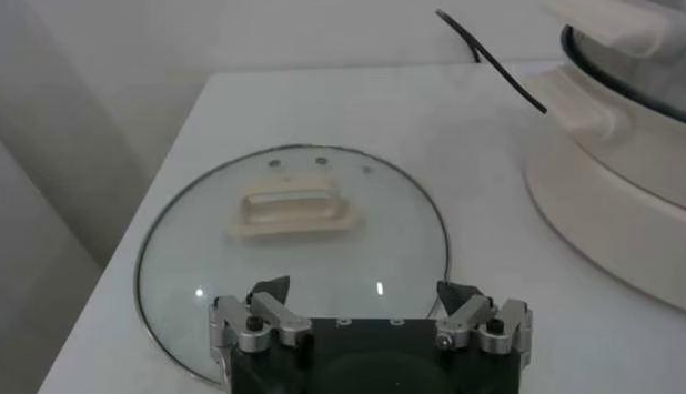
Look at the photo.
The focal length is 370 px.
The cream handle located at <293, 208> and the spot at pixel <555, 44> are 57.4 cm apart.
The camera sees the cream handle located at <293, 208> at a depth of 31.6 cm.
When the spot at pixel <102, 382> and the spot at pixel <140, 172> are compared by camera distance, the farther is the spot at pixel <140, 172>.
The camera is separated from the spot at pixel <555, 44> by 61.9 cm.
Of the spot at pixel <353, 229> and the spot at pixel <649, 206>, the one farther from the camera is the spot at pixel <353, 229>.
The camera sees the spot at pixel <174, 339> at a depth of 27.5 cm.
